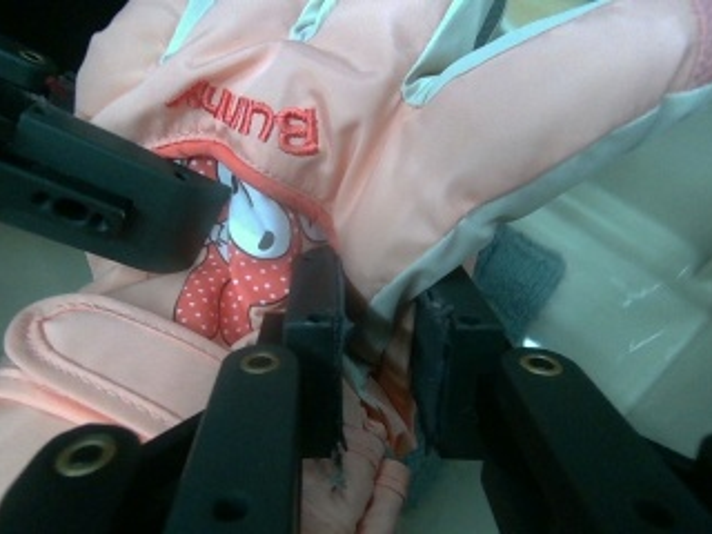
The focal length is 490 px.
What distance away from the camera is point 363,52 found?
8.6cm

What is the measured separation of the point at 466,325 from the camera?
7.6 cm

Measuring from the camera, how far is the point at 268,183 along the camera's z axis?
0.278 ft

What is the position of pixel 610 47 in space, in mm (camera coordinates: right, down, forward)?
(37, -32, 73)

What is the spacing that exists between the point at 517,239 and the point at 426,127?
142mm

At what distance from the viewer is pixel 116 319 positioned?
9.2cm

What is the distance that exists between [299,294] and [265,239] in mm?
19

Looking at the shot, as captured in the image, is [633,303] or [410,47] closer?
[410,47]

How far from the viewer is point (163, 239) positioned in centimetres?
8.4

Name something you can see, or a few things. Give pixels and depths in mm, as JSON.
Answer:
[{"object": "gloves", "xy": [410, 134], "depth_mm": 84}]

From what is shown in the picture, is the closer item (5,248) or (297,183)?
(297,183)

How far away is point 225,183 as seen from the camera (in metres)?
0.094

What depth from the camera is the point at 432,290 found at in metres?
0.088

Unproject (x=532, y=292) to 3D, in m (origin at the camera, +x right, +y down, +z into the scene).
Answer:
(0.071, 0.010, 0.200)

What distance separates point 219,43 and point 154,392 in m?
0.065

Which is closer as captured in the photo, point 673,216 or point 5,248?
point 5,248

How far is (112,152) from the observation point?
8.0 centimetres

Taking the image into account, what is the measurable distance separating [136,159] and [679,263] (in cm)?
20.4
